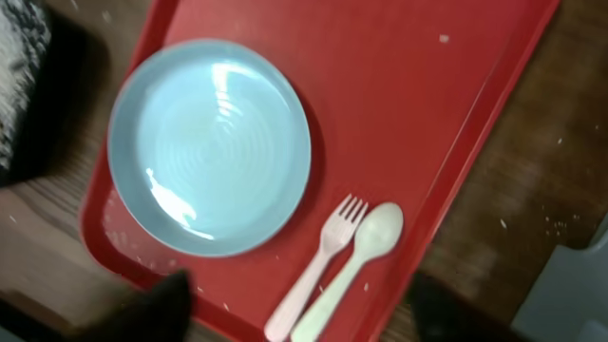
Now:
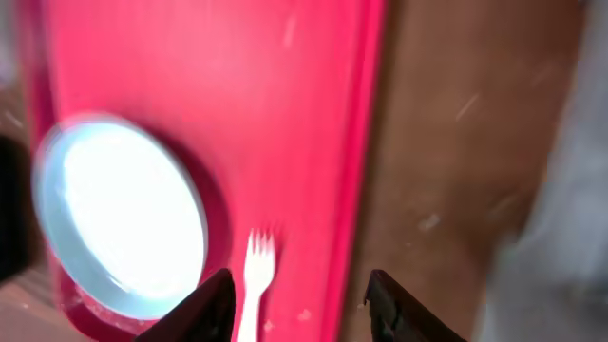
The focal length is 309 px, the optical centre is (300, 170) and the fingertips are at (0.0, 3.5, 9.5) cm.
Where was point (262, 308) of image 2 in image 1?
[330, 271]
